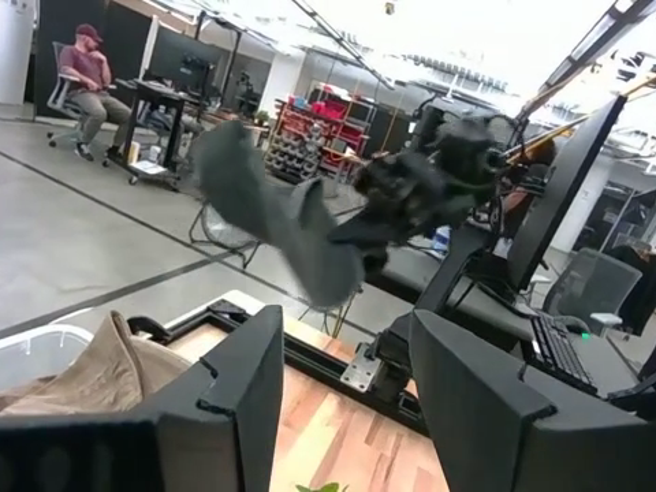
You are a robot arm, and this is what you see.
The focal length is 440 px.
depth separation the spot at pixel (330, 298) to the spot at pixel (306, 134) ... 409 centimetres
farther of the spot at pixel (563, 284) and the spot at pixel (166, 135) ... the spot at pixel (166, 135)
the spot at pixel (494, 469) depth estimate ... 7 centimetres
